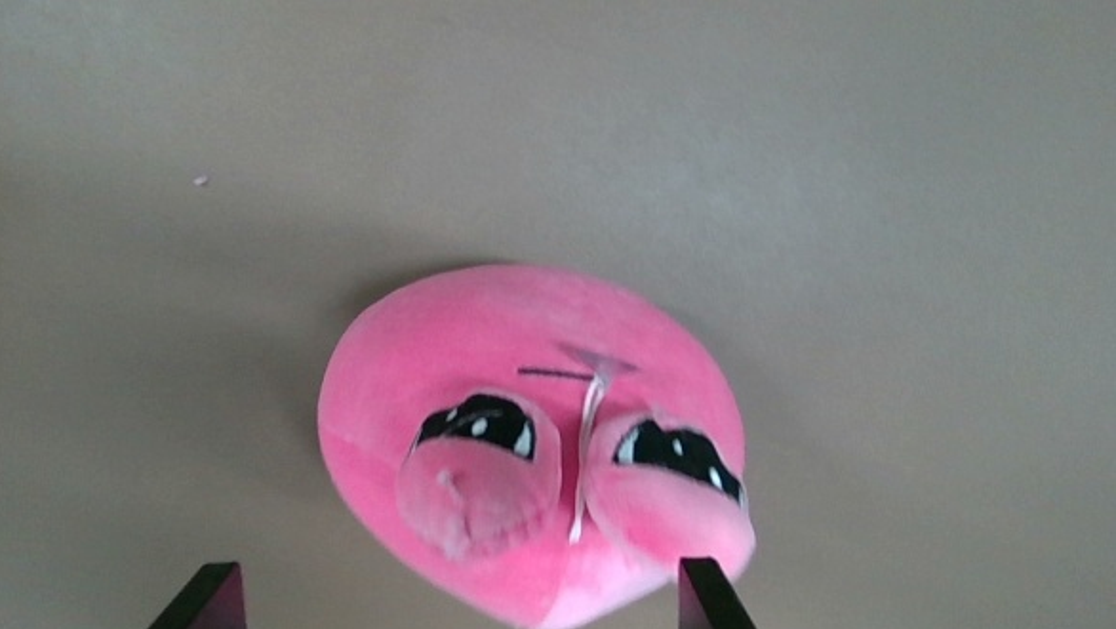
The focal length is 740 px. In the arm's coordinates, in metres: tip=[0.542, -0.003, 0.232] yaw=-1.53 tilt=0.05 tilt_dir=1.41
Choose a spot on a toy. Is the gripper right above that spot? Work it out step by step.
Toy: at (526, 399)
Where the gripper would land: (476, 511)
Error right in the image ≈ 0.013 m
Error up in the image ≈ 0.018 m
Image right, in the arm's axes = (cos(yaw), sin(yaw)) = (cos(-1.53), sin(-1.53)) = (0.041, -0.999)
Image up, in the arm's axes = (-sin(yaw), cos(yaw)) = (0.999, 0.041)
Move = error right × image right + error up × image up = 0.013 × (0.041, -0.999) + 0.018 × (0.999, 0.041) = (0.019, -0.012) m
Goal = tip + move = (0.542, -0.003) + (0.019, -0.012) = (0.561, -0.015) m
Distance to move = √(0.019² + (-0.012)²) = 0.022 m
Lined up (within 0.02 m)? 0.022 ≥ 0.02, so no
